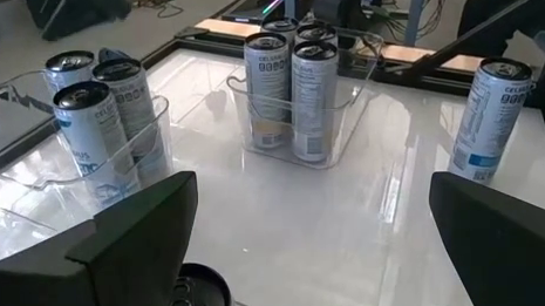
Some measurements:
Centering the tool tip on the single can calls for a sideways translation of 22.7 centimetres right.
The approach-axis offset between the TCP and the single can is 31.8 centimetres.
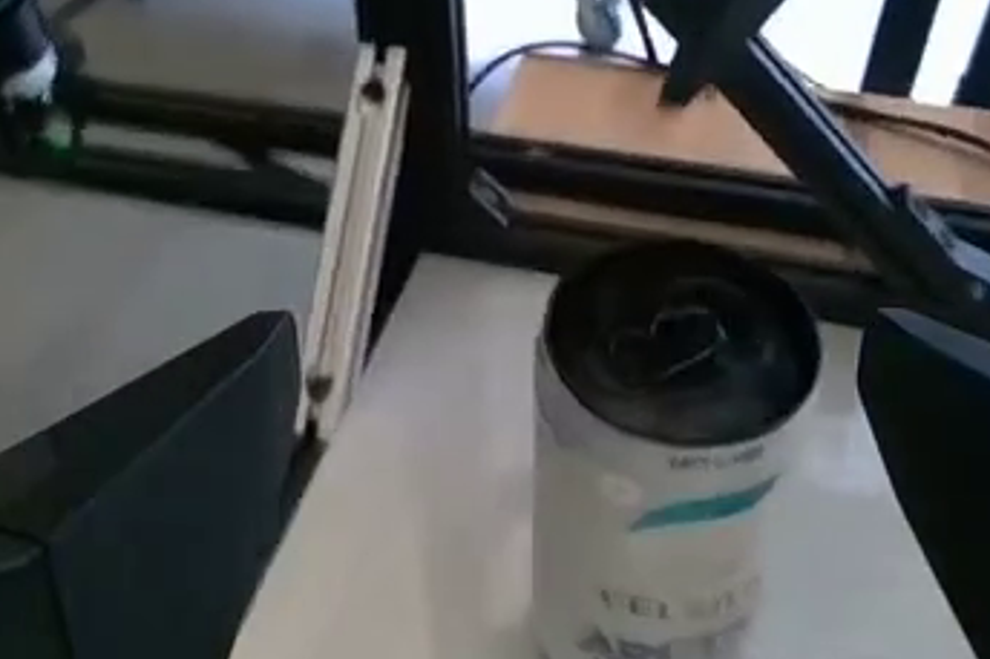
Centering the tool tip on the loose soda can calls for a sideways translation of 2.0 centimetres right.
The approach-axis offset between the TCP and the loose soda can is 4.8 centimetres.
